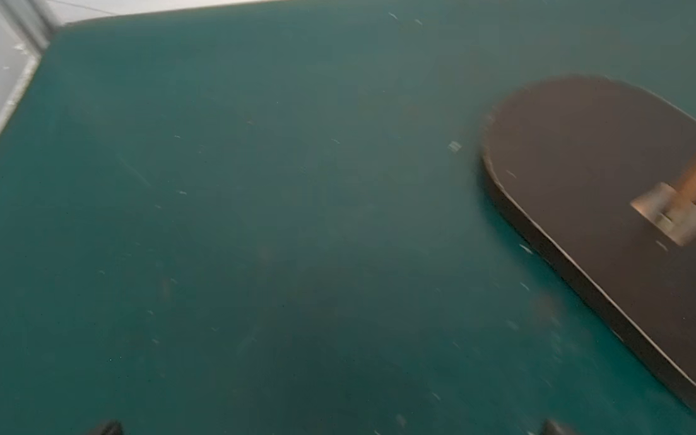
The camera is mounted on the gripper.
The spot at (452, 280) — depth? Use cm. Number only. 23.3
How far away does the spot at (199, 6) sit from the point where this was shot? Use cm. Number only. 38.6
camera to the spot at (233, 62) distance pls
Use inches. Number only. 14.0
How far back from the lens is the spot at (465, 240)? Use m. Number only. 0.245
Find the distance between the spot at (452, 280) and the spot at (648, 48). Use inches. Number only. 9.0
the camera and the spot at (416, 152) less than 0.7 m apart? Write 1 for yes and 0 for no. 1
